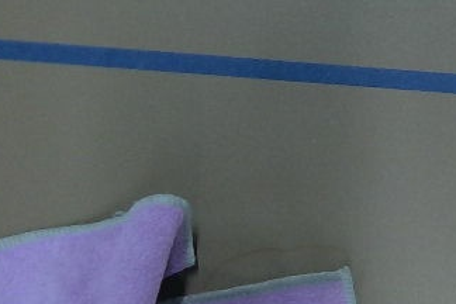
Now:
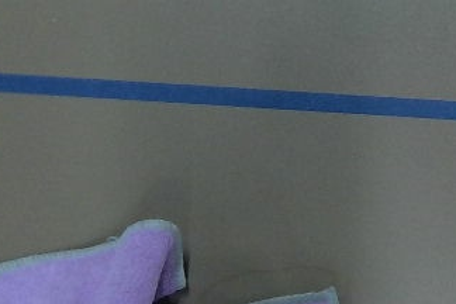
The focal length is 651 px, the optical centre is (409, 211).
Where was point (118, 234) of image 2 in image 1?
[126, 209]
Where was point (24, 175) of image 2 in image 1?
[26, 147]
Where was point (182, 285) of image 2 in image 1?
[191, 262]
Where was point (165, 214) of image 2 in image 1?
[174, 189]
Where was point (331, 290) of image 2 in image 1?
[345, 270]
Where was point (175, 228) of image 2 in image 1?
[185, 204]
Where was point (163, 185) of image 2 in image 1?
[171, 159]
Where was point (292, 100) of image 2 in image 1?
[305, 72]
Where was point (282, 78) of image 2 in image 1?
[295, 48]
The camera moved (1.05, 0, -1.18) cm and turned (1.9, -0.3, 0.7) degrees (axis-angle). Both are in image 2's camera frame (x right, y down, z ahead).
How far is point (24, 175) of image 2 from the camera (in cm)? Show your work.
In image 1: (26, 147)
Lens distortion: small
With the camera's turn undone = (26, 147) rotated by (-1.9, 0.3, -0.7) degrees = (31, 174)
Disparity in x = 31 - 24 = 7 px, too small to triangulate
Estimated depth ≈ 34.5 cm
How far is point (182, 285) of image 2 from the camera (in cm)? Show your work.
In image 1: (191, 262)
Lens distortion: small
With the camera's turn undone = (191, 262) rotated by (-1.9, 0.3, -0.7) degrees = (195, 286)
Disparity in x = 195 - 182 = 13 px
Pixels from centre = 195 - 409 = -214 px
Depth = (focal length × move right - pixels from centre × move ahead) / disparity = (651 × 1.05 - (-214) × (-1.18)) / 13 = (683.55 - 252.52) / 13 = 431.03 / 13 = 33.2 cm
